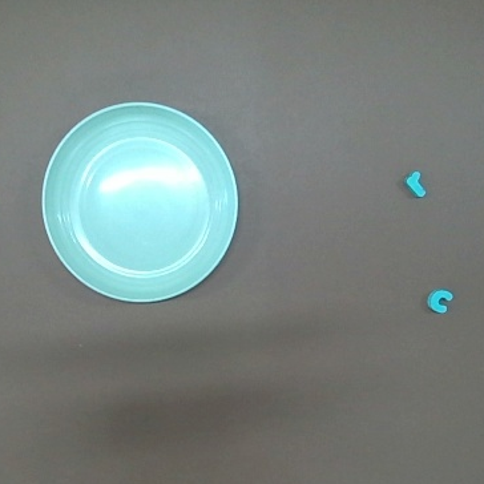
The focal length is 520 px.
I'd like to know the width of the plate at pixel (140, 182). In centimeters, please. 19.7 cm
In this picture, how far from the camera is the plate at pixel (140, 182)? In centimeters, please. 53.4 cm
